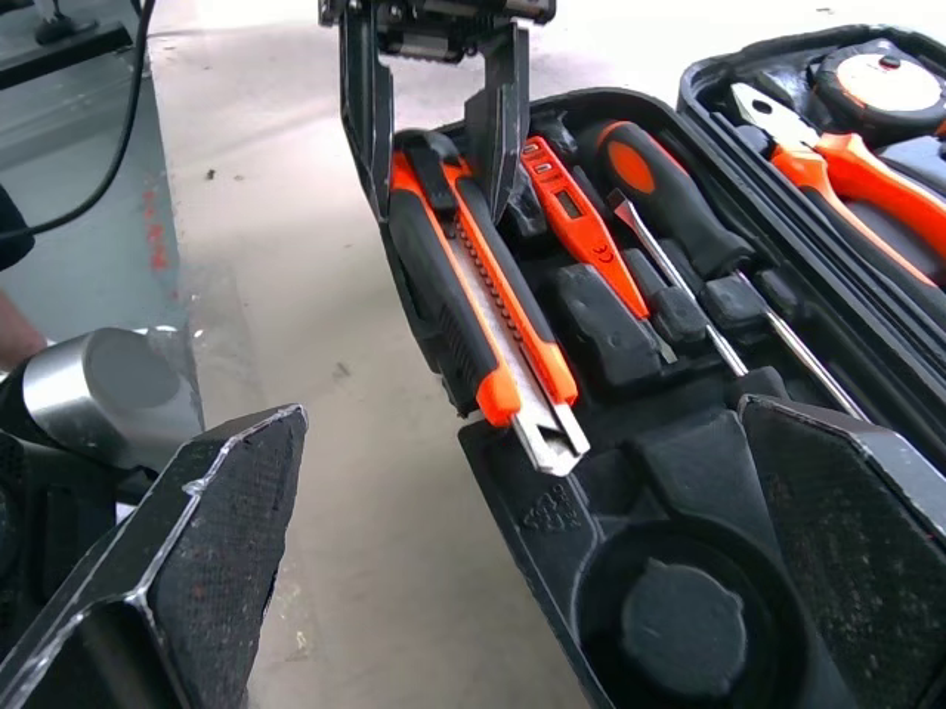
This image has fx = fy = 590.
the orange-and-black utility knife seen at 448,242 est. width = 3.0 centimetres
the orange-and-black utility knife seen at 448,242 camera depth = 19.6 centimetres
